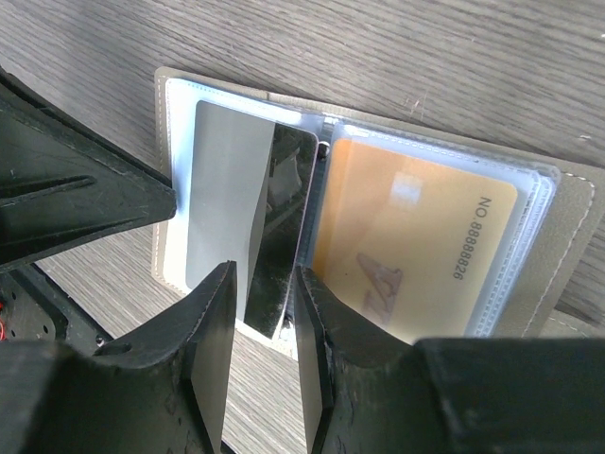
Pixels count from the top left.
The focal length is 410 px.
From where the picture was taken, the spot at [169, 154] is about 17.8 centimeters away.
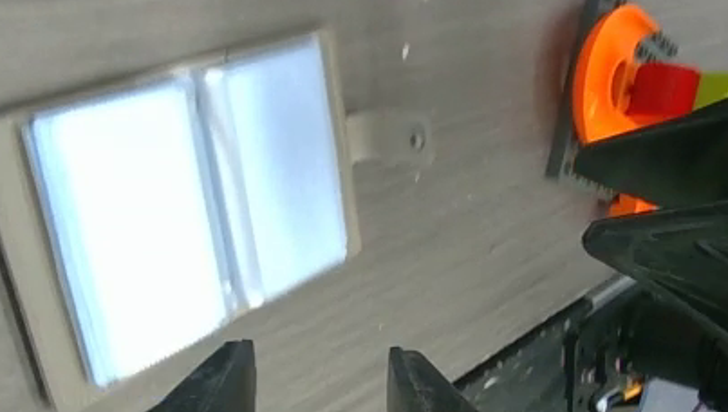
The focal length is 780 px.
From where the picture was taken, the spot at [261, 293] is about 32.0 centimeters away.
